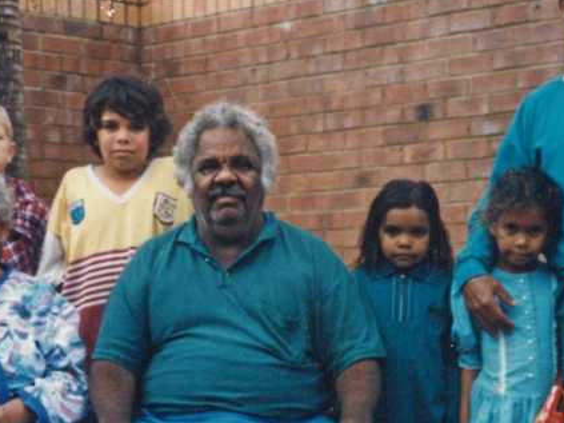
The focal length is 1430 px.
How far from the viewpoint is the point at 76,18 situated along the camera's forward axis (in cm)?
827

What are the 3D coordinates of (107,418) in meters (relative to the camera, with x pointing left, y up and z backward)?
(0.49, -0.58, -4.01)

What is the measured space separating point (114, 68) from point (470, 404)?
467 cm

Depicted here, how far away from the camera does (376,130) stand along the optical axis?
728 centimetres

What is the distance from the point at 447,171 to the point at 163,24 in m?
2.28

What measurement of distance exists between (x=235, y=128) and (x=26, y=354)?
35.3 inches

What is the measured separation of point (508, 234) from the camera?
4121 mm

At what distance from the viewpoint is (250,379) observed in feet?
13.3

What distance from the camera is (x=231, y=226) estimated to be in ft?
13.6

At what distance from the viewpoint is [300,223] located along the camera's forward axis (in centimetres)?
761

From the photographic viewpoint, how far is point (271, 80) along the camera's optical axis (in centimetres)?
780

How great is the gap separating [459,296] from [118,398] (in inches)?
40.6

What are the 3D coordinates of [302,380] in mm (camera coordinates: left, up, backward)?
(-58, -487, -4103)

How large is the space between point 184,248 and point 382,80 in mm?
3252

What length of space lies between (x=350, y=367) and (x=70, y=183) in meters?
1.27

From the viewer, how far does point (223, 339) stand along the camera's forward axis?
4100mm

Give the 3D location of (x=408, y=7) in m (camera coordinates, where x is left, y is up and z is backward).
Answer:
(-0.63, 1.02, -7.21)

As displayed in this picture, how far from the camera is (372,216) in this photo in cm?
437
